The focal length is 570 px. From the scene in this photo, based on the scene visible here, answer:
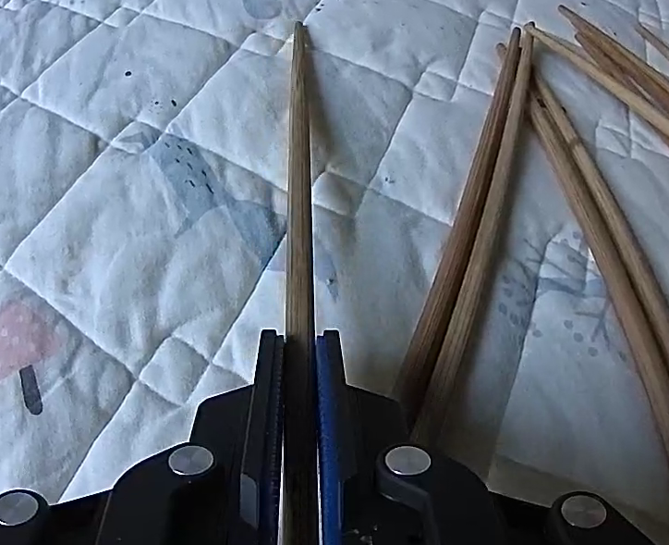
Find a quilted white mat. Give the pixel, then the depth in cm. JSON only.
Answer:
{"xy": [38, 124], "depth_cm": 19.9}

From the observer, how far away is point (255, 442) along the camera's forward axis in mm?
83

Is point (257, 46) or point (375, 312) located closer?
point (375, 312)

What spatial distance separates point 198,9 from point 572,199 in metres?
0.194

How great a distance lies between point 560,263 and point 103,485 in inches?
5.87

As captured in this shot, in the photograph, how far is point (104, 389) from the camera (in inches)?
5.55

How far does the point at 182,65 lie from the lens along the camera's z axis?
225mm

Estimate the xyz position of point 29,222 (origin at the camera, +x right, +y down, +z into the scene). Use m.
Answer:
(-0.102, -0.015, 0.171)

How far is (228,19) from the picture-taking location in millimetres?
247

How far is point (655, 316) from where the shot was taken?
0.159 m

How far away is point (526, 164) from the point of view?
20.1cm

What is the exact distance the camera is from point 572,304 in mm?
166

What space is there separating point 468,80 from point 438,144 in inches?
1.87

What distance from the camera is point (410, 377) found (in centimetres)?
14.7

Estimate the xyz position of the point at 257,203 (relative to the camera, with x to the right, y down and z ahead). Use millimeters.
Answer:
(-25, -22, 182)

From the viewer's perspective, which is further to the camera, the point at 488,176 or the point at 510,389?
the point at 488,176

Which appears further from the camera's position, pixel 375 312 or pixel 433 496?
pixel 375 312

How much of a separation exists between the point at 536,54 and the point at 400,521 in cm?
24.0
